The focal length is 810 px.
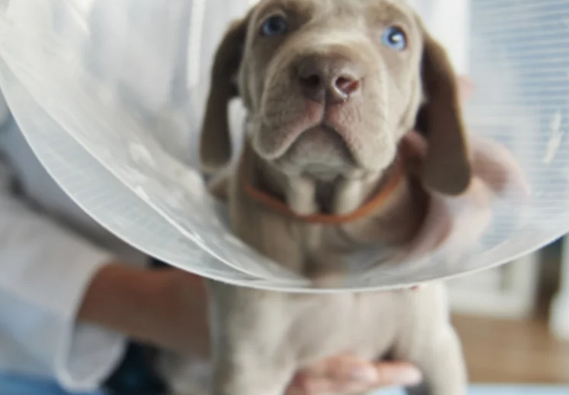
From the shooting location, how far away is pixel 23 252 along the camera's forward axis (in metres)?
0.84

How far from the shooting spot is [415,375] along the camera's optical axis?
666 millimetres

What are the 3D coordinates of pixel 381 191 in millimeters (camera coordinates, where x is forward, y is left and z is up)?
(626, -72, 4)

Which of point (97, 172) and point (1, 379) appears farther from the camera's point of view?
point (1, 379)

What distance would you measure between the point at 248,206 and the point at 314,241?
58 millimetres

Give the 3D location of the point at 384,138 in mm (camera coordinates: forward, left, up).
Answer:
(546, -65, 39)

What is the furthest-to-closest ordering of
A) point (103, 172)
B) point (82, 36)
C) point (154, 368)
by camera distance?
point (154, 368) > point (82, 36) > point (103, 172)

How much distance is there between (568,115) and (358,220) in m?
0.16

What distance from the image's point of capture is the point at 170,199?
1.82ft

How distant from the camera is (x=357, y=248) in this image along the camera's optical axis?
2.05ft

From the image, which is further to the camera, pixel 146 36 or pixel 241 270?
pixel 146 36

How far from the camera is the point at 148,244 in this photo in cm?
49

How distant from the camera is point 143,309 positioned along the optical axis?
0.79 meters

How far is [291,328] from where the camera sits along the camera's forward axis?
63cm

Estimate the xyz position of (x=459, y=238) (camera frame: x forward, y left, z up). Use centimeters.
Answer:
(58, -12, -3)

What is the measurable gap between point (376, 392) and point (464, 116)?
1.63 feet

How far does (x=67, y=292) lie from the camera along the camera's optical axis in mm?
822

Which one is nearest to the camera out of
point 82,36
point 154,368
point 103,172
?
point 103,172

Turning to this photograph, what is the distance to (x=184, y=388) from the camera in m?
0.88

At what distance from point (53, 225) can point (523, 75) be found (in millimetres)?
519

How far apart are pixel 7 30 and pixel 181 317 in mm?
340

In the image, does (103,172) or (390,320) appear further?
(390,320)

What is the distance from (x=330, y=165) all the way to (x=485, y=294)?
254cm
